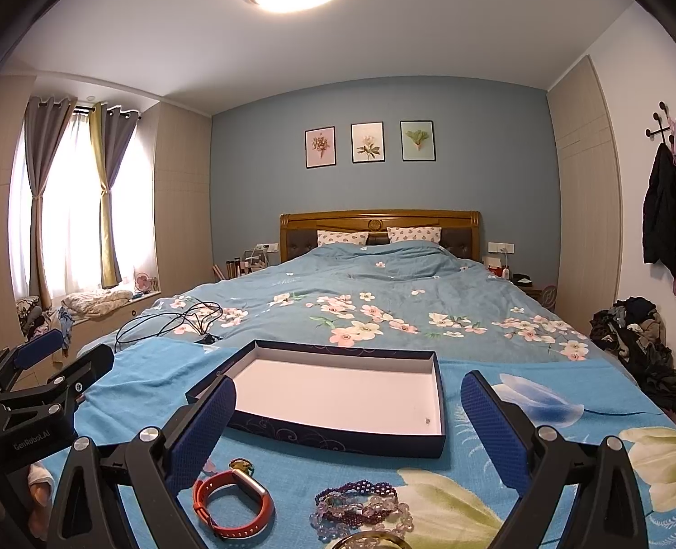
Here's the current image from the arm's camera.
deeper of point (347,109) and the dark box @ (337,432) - Point (347,109).
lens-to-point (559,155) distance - 1.80 m.
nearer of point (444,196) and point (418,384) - Point (418,384).
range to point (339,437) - 0.23 m.
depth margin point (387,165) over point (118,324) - 0.61 m.
